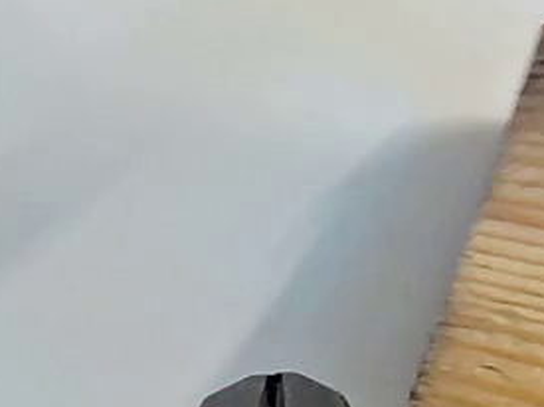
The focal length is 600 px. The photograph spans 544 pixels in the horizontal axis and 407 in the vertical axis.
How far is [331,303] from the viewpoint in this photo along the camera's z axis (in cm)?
12.9

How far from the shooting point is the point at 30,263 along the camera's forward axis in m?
0.144

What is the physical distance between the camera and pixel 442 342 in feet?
0.336

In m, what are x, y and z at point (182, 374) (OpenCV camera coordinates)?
(-0.018, 0.034, 0.118)

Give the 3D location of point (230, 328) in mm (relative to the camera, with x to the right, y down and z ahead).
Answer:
(-9, 26, 126)

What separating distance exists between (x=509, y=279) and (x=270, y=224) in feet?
0.191

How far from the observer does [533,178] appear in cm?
13.1

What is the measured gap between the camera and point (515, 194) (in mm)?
128

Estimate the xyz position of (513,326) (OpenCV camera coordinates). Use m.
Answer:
(0.042, 0.021, 0.104)

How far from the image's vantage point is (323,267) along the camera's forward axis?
137 mm

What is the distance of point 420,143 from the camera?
167 mm

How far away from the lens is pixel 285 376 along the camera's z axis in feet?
0.303

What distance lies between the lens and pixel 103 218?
154 millimetres
